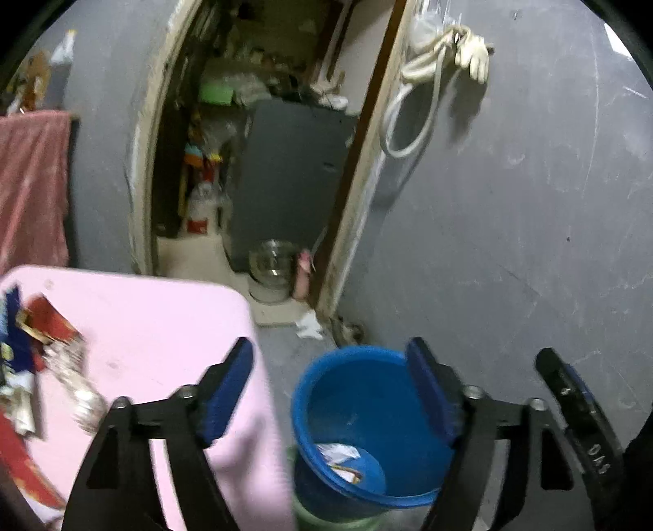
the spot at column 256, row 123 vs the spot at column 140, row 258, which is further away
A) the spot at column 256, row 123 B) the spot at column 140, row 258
A) the spot at column 256, row 123
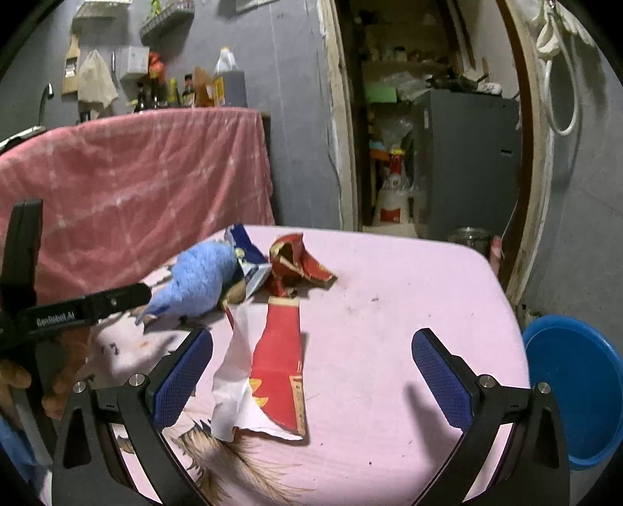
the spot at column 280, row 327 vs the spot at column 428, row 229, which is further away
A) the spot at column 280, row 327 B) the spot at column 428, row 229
B) the spot at column 428, row 229
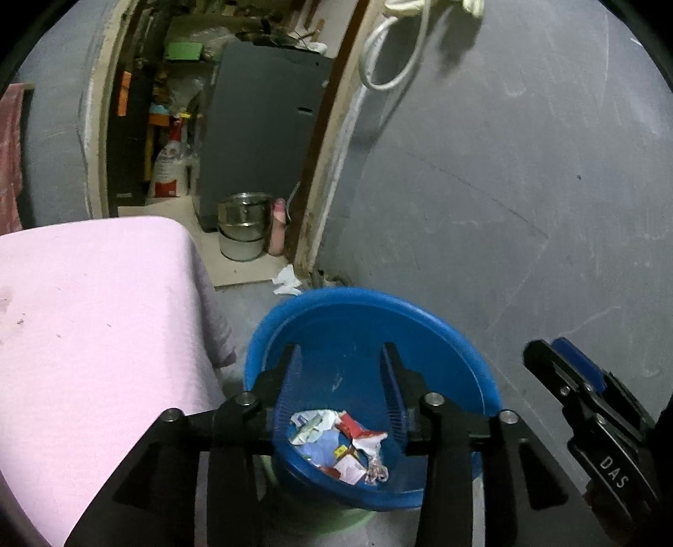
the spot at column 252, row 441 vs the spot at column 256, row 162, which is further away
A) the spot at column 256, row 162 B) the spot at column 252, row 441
A) the spot at column 256, row 162
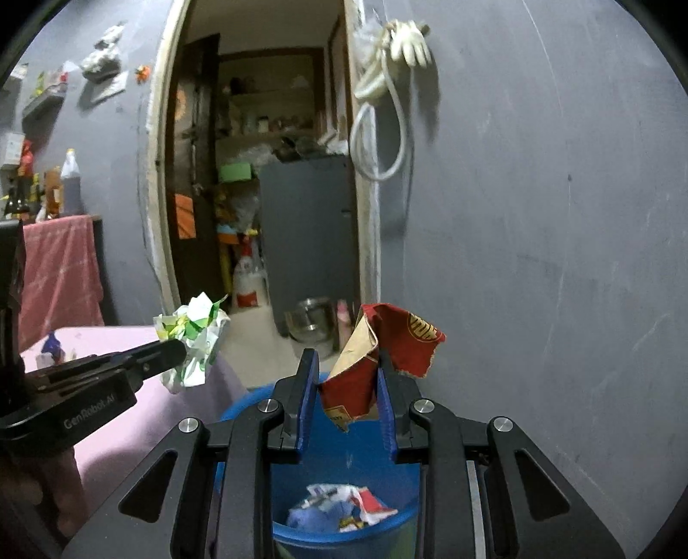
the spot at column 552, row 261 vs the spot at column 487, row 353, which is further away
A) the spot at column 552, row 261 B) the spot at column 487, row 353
B) the spot at column 487, row 353
